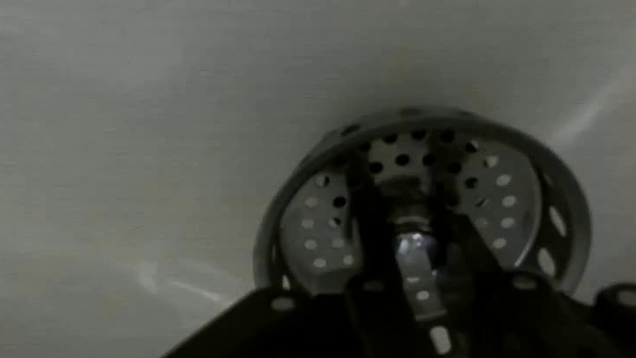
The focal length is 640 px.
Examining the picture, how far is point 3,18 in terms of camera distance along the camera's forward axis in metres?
0.172

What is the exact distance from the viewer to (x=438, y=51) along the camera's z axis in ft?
0.618

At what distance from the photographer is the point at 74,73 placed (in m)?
0.183

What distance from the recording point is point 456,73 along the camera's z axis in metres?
0.193

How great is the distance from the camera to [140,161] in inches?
7.90

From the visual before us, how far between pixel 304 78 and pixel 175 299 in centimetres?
9.4

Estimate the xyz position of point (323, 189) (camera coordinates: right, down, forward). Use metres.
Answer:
(0.001, 0.003, 0.169)

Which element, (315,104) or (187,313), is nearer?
(315,104)

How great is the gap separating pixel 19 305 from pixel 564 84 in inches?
7.52

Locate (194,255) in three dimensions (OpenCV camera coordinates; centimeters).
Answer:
(-4.3, 2.6, 22.0)

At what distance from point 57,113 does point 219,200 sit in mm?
57

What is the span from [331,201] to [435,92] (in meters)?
0.051

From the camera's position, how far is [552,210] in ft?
0.571

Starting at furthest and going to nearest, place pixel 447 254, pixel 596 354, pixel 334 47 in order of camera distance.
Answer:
pixel 334 47
pixel 447 254
pixel 596 354

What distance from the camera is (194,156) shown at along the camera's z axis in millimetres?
201

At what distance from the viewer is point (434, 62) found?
0.190m

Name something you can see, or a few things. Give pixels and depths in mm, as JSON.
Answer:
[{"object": "round metal sink strainer", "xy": [498, 219], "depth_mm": 171}, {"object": "basin floor", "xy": [44, 166], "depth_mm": 198}]

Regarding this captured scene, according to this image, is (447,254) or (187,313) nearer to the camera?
(447,254)
